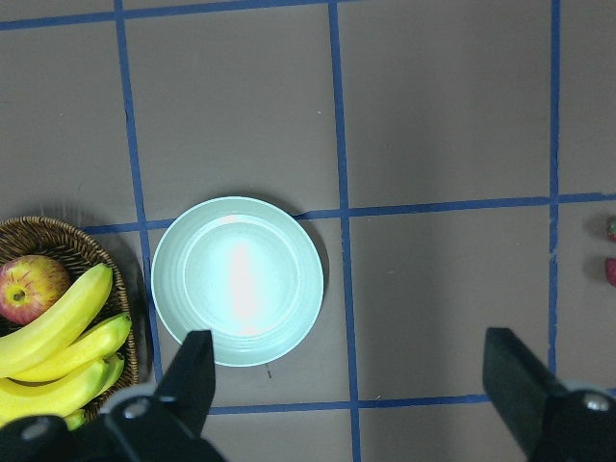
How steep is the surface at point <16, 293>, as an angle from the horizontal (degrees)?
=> 6°.
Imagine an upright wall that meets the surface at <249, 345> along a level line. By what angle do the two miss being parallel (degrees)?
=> 68°.
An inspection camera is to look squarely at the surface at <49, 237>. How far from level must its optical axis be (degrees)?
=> 56°.
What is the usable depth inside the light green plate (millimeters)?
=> 16 millimetres.
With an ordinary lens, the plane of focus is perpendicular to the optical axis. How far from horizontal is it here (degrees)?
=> 8°.
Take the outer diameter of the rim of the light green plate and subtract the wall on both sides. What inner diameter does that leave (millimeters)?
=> 185 millimetres.
